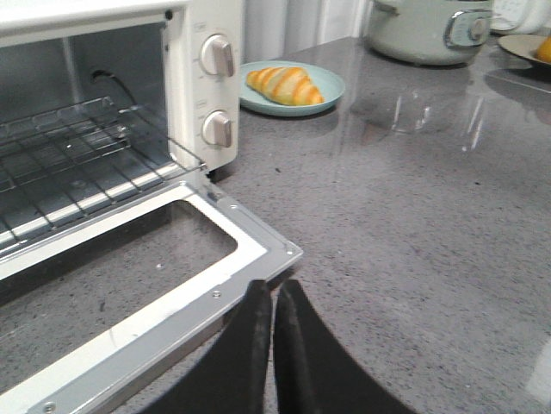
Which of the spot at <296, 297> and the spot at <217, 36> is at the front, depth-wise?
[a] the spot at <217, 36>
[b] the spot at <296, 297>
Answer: b
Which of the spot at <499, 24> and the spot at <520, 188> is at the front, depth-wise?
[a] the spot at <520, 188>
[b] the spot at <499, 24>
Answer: a
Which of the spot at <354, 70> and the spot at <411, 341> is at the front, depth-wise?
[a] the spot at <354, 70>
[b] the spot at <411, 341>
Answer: b
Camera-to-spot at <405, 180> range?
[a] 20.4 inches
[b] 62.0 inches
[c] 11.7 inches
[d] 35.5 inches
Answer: a
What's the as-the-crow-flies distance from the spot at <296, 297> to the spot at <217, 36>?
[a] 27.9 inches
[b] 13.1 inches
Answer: b
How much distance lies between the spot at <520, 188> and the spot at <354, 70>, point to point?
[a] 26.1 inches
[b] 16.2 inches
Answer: b
